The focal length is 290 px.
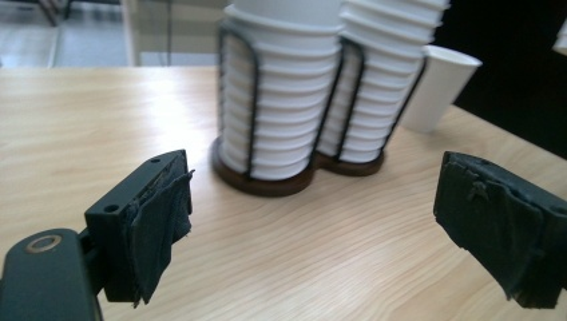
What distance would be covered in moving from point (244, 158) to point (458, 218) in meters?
0.18

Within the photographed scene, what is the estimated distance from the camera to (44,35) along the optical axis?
7.623 ft

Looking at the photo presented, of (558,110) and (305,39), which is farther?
(558,110)

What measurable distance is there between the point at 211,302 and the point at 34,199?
158 millimetres

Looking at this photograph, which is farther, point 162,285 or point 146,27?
point 146,27

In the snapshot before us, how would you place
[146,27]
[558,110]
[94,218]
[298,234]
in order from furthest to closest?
[146,27] > [558,110] > [298,234] > [94,218]

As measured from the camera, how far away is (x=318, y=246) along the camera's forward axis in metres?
0.22

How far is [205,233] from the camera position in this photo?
21.5cm

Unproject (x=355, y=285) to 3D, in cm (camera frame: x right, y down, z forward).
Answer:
(4.9, 8.6, 19.9)

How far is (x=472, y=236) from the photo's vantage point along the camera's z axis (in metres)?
0.08

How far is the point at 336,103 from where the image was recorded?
0.28 meters

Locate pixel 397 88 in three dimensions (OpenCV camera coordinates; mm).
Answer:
(106, -66, 268)

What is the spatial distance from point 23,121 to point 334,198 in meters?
0.32

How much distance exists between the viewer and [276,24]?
18.3cm

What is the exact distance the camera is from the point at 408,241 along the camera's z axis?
243mm

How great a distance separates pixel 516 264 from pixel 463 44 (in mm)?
1326

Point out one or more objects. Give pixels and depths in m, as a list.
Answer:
- holder (268, 185): 0.253 m

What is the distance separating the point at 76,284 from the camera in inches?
1.97
